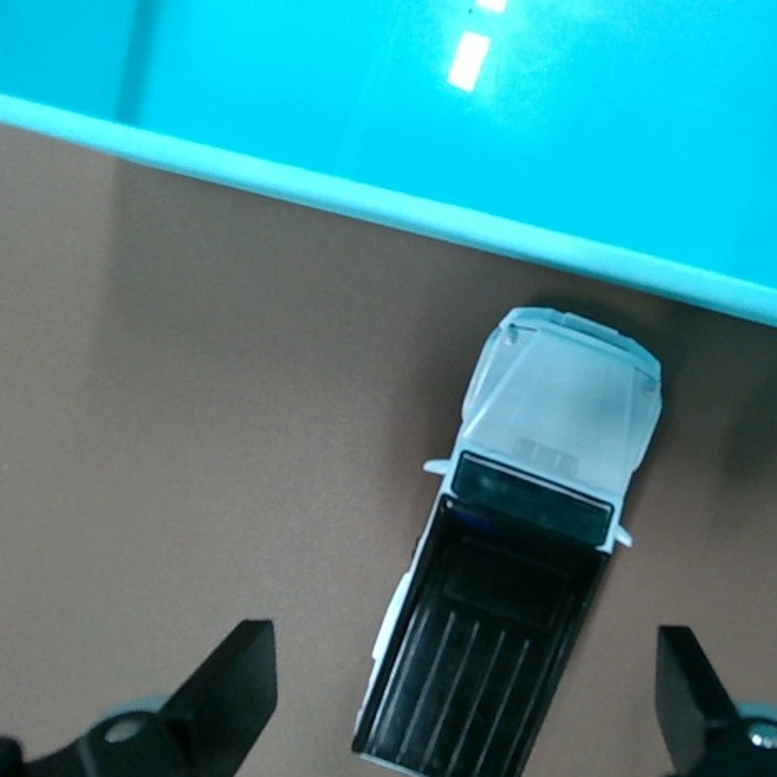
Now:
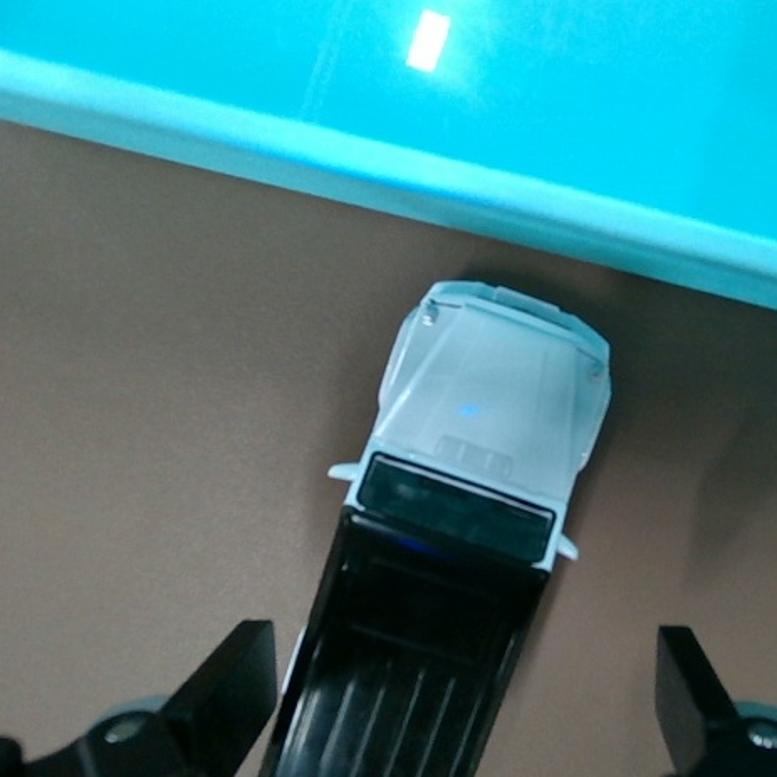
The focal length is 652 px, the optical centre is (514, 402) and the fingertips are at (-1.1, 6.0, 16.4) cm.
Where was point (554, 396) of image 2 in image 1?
[614, 407]
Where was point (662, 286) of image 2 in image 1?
[704, 312]
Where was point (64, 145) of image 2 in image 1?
[201, 187]
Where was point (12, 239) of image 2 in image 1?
[156, 265]
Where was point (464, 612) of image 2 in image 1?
[539, 582]
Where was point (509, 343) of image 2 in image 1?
[576, 361]
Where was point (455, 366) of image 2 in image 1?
[531, 380]
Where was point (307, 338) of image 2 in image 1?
[397, 349]
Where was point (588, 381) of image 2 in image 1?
[642, 395]
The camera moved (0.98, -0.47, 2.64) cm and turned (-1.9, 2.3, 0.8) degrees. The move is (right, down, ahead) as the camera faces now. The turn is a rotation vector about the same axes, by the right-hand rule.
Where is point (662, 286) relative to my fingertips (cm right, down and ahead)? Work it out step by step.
Match in image 1: (704, 312)
Lens distortion: small
With the camera's turn undone = (704, 312) rotated by (1.9, -2.3, -0.8) degrees = (675, 288)
Parallax in x = 675 - 662 = 13 px
Pixels from centre = 675 - 514 = 161 px
Depth = (focal length × move right - pixels from centre × move ahead) / parallax = (652 × 0.98 - 161 × 2.64) / 13 = (638.96 - 425.04) / 13 = 213.92 / 13 = 16.5 cm
Right of the camera = (x - centre x) × depth / focal length = (662 - 514) × 16.5 / 652 = 3.7 cm
Down from the camera = (y - centre y) × depth / focal length = (286 - 402) × 16.5 / 652 = -2.9 cm
Offset = (right, down, depth) - fingertips = (3.7, -2.9, 16.5) - (-1.1, 6.0, 16.4) = (4.8, -8.9, 0.1) cm
Would the fingertips close on that exact spot? no
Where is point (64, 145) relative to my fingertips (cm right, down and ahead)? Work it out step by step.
Match in image 1: (201, 187)
Lens distortion: small
With the camera's turn undone = (201, 187) rotated by (1.9, -2.3, -0.8) degrees = (161, 163)
Parallax in x = 161 - 64 = 97 px
Pixels from centre = 161 - 514 = -353 px
Depth = (focal length × move right - pixels from centre × move ahead) / parallax = (652 × 0.98 - (-353) × 2.64) / 97 = (638.96 - (-931.92)) / 97 = 1570.88 / 97 = 16.2 cm
Right of the camera ≈ -11.3 cm
Down from the camera ≈ -6.5 cm
Offset = (right, down, depth) - fingertips = (-11.3, -6.5, 16.2) - (-1.1, 6.0, 16.4) = (-10.2, -12.5, -0.2) cm
Would the fingertips close on that exact spot? no
